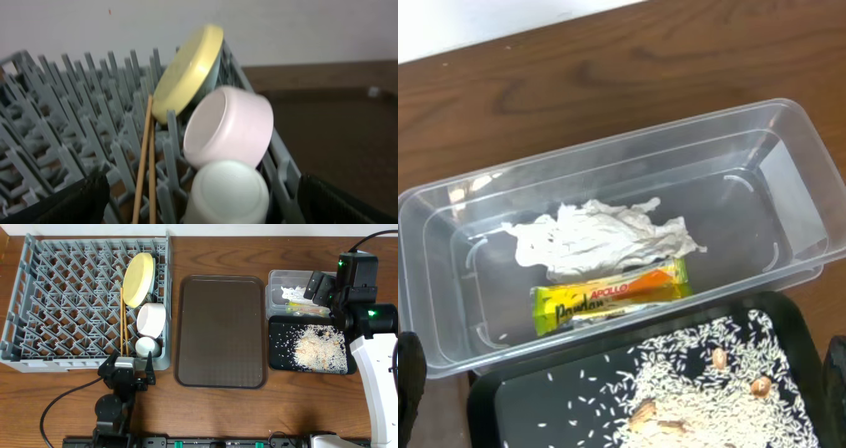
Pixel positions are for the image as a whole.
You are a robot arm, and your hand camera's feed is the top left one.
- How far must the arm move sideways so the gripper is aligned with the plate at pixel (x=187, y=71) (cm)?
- 1.6 centimetres left
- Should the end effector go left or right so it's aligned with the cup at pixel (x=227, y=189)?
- right
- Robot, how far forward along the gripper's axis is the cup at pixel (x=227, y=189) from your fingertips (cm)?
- 3.7 centimetres
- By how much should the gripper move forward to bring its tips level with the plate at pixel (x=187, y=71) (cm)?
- 18.5 centimetres
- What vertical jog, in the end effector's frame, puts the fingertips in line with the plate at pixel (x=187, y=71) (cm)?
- 0.5 centimetres up
